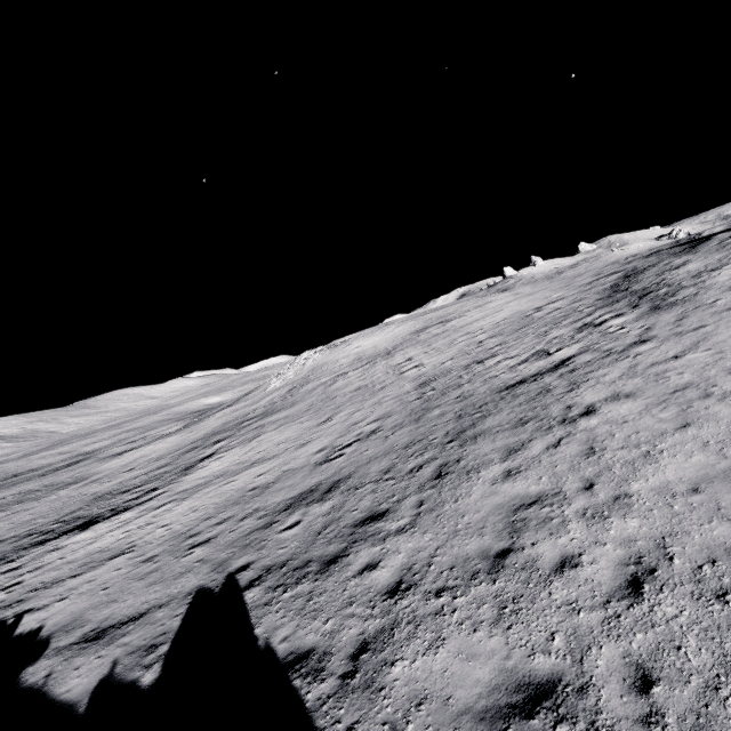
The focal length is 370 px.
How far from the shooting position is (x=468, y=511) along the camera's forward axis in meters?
8.94

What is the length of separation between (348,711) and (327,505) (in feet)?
21.7

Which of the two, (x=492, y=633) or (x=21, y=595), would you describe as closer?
(x=492, y=633)

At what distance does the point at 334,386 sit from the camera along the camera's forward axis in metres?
30.7

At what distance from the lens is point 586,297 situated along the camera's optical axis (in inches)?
953

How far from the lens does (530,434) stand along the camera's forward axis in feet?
36.6

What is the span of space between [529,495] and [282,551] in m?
6.82

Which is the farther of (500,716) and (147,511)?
(147,511)

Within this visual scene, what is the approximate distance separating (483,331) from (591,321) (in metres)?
8.61

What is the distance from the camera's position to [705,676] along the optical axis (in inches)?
170

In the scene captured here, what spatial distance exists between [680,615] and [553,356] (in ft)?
42.1

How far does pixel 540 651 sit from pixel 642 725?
1288mm

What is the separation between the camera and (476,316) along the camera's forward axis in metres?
34.8

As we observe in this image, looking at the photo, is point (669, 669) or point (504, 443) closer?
point (669, 669)

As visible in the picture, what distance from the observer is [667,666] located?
4.55 m

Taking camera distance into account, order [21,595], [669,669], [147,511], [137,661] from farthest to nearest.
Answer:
1. [147,511]
2. [21,595]
3. [137,661]
4. [669,669]

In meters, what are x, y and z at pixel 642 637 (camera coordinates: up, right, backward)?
(-3.69, 3.75, -4.95)

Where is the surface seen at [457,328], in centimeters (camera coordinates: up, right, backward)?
(334, 827, -3288)

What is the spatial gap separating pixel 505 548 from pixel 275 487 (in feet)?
33.9

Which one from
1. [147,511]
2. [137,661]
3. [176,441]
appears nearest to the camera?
[137,661]

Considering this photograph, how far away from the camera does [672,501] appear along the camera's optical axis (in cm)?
685

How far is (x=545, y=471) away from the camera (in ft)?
30.2

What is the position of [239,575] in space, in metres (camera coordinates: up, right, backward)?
(-5.70, -3.43, -9.95)
